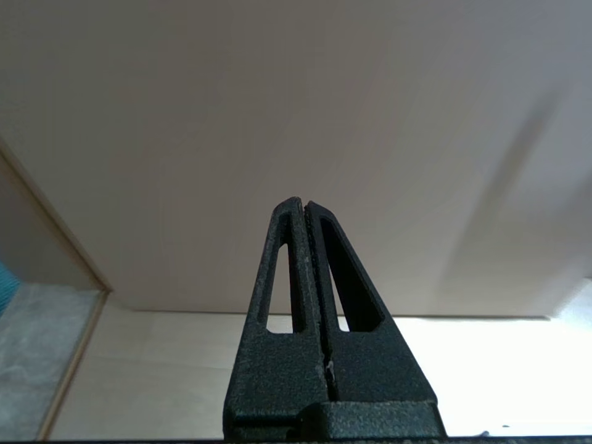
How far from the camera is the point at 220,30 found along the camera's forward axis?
1.411ft

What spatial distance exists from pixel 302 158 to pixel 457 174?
215 millimetres

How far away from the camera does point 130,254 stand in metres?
0.750

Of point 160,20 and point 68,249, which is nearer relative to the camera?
point 160,20

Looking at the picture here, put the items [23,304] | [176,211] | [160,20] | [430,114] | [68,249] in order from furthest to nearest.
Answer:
[23,304] → [68,249] → [176,211] → [430,114] → [160,20]

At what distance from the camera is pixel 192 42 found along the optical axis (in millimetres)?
440

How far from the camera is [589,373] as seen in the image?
788 mm

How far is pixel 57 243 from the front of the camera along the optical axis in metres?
0.799

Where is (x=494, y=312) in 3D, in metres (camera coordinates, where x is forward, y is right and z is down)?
(0.843, 0.403, 0.187)

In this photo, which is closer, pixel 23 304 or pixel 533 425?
pixel 533 425

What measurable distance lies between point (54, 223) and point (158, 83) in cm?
41.4

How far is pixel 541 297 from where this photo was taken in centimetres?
79.4

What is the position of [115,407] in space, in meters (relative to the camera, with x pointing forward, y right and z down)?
(0.768, -0.362, 0.372)

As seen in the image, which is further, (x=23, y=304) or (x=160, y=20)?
(x=23, y=304)

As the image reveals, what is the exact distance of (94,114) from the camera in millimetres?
514

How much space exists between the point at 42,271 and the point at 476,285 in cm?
95.4

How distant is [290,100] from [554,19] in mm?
277

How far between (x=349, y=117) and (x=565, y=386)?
669 millimetres

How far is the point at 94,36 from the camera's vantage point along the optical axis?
1.432 feet

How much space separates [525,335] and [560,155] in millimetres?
452

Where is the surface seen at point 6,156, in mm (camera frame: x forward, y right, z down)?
(591, -449, -101)

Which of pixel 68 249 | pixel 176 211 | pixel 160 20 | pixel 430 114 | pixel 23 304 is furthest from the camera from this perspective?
pixel 23 304

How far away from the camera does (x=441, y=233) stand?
664 mm
